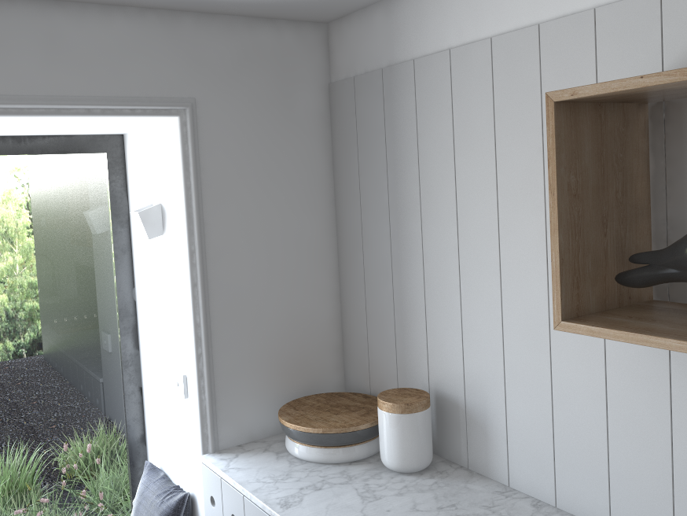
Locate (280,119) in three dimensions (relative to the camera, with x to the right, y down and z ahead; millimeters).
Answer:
(-215, -469, 2320)

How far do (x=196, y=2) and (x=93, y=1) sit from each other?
296mm

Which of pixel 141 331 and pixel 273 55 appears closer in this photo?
pixel 273 55

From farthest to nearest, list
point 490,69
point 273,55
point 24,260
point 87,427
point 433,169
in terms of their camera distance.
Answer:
point 87,427 → point 24,260 → point 273,55 → point 433,169 → point 490,69

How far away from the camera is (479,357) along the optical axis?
6.42 ft

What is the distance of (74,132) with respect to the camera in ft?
7.90

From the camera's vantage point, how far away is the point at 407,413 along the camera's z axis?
199 cm

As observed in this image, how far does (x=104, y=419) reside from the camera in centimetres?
264

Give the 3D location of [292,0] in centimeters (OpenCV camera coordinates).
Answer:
(-16, -78, 207)

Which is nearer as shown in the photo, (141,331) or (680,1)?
(680,1)

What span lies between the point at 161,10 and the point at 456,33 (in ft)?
2.92

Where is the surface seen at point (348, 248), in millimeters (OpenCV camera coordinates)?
(17, -32, 2426)

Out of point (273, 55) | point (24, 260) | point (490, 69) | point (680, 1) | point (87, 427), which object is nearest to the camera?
point (680, 1)

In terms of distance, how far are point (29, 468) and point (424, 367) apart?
1.49 m

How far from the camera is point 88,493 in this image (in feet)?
8.61

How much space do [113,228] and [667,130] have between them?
76.1 inches

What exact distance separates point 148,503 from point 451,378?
46.4 inches

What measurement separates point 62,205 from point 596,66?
1.87 metres

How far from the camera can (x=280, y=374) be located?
238 centimetres

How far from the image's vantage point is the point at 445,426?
2106mm

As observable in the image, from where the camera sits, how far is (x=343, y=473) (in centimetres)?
205

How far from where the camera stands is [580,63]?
158cm
